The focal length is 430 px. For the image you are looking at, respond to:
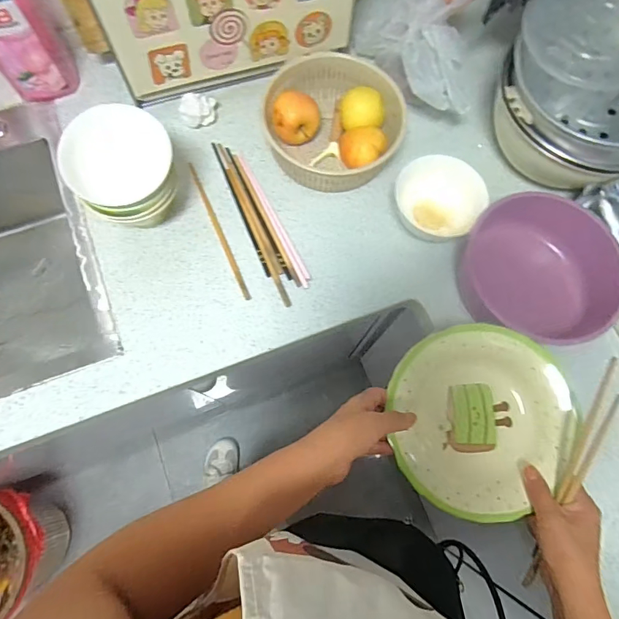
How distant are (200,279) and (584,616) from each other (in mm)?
557

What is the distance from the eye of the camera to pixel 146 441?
132.8cm

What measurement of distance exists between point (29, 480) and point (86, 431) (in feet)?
0.61

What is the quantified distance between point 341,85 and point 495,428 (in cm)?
55.1

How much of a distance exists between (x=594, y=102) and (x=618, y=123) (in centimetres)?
4.3

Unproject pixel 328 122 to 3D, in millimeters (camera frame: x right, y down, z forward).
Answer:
(30, -300, 683)

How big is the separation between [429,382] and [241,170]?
41.5cm

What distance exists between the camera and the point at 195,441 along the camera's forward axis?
4.405 ft

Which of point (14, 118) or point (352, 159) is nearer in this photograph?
point (352, 159)

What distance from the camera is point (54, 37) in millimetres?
625

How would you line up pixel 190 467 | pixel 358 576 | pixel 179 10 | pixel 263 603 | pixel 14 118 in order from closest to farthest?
pixel 263 603 → pixel 358 576 → pixel 179 10 → pixel 14 118 → pixel 190 467

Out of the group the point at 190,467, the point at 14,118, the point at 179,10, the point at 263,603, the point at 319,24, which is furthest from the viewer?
the point at 190,467

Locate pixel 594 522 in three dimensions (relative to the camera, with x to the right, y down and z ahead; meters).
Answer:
(0.285, 0.212, 0.425)

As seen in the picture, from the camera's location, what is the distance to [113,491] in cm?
128.7

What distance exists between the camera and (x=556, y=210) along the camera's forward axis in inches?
23.46

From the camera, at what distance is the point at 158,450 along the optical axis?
1307mm

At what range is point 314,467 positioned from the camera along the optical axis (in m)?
0.37

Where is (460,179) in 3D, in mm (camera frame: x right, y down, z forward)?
(210, -181, 593)

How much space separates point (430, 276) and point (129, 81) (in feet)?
1.70

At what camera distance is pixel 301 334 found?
0.59 m

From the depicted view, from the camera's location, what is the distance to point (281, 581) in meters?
0.23

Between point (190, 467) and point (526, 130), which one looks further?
point (190, 467)

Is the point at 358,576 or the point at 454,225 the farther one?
the point at 454,225
